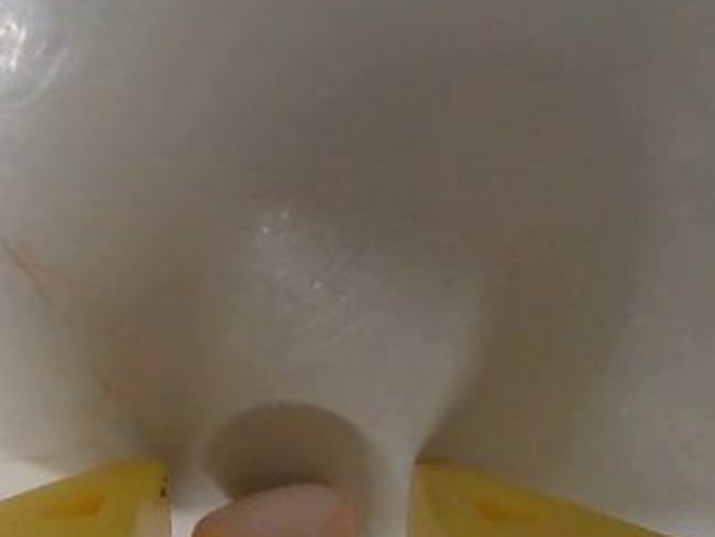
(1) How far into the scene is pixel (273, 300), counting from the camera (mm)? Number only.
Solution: 78
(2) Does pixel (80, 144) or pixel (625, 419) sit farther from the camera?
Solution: pixel (625, 419)
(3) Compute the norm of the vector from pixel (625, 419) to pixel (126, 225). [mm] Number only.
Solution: 52
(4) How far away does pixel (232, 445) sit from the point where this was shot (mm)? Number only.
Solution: 91
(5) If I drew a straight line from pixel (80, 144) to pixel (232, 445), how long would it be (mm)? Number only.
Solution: 38
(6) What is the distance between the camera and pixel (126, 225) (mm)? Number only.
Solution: 72
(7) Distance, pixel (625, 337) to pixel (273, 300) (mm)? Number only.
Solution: 32
